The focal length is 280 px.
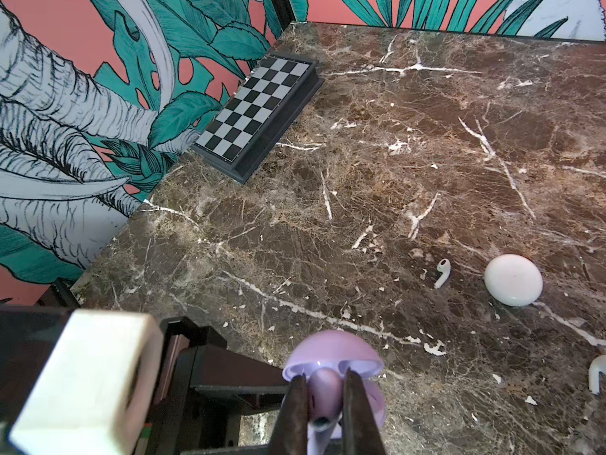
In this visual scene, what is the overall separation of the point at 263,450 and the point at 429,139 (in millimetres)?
396

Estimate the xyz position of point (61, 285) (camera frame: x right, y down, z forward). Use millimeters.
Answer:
(-440, 99, 536)

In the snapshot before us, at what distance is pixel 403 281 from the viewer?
1.045ft

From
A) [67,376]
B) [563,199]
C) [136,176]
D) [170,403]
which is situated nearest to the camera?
[67,376]

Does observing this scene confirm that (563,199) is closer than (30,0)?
Yes

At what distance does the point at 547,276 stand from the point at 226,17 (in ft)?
2.324

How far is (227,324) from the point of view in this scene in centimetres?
37.9

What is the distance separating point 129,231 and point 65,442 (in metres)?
0.538

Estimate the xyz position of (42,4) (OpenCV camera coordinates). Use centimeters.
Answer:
(-35.8, -29.0, 41.2)

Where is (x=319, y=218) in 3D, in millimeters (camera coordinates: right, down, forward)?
(26, -11, 400)

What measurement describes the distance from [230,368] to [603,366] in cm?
30.6

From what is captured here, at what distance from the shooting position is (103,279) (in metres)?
0.504

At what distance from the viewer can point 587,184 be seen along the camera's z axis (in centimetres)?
29.0

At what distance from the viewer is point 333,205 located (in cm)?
40.1

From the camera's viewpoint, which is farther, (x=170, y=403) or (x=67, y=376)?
(x=170, y=403)

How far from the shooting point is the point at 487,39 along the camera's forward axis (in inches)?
17.01

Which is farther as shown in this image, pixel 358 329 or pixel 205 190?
pixel 205 190

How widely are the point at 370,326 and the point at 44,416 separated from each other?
287mm

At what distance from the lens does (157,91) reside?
557 mm

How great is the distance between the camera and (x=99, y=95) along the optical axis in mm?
494

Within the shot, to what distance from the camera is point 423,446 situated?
248 millimetres

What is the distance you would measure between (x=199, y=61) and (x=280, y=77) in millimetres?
200

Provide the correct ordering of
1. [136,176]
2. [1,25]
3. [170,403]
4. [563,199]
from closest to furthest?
1. [170,403]
2. [563,199]
3. [1,25]
4. [136,176]
